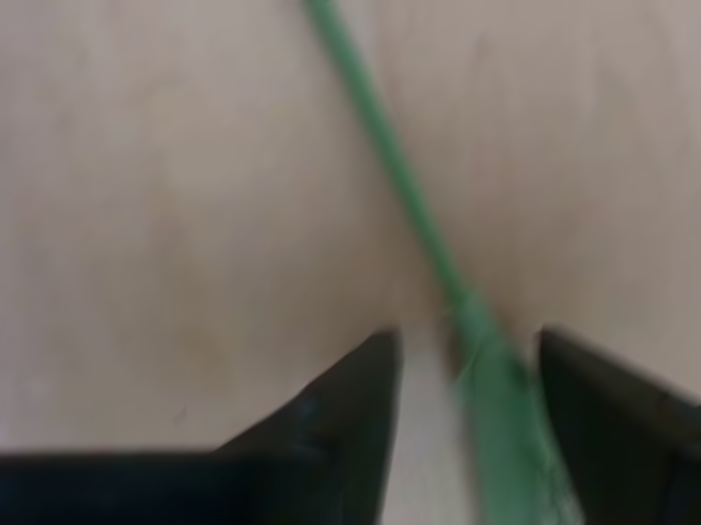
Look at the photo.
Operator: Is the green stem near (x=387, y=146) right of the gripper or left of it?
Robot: left
